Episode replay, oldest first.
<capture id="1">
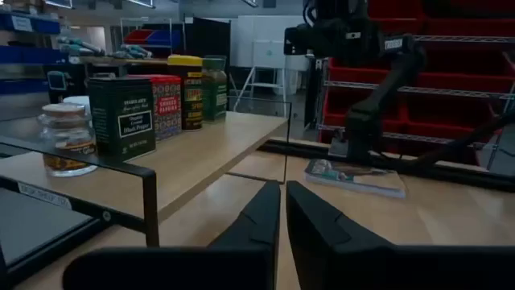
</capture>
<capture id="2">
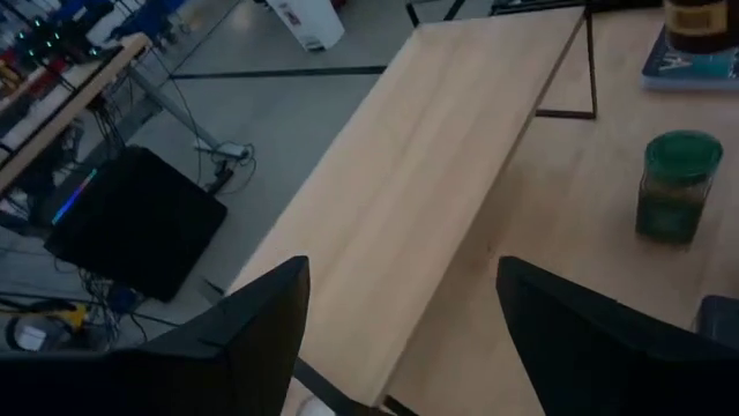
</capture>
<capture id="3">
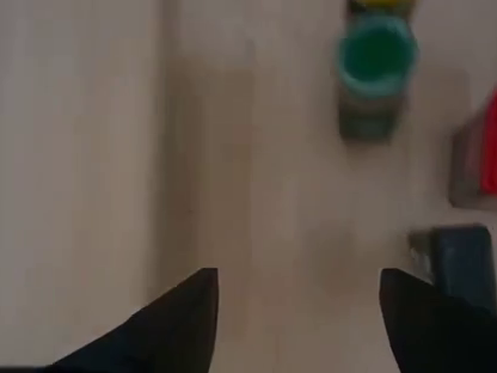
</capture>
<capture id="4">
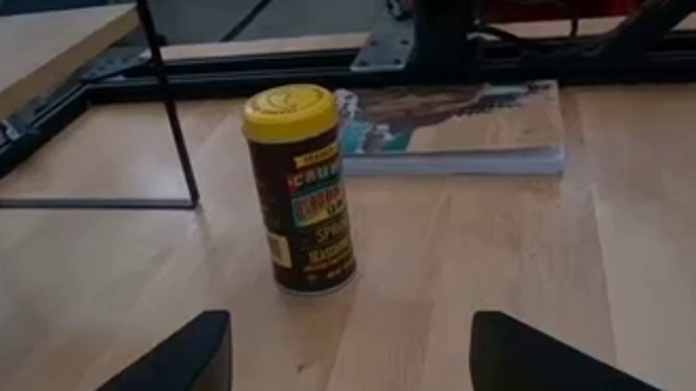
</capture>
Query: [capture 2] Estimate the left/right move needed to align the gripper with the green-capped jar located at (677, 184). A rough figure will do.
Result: Approximately 21 centimeters right.
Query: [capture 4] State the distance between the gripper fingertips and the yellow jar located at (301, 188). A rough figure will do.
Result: Approximately 25 centimeters.
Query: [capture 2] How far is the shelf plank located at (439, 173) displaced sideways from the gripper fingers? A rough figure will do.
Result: 5 centimeters right or so.
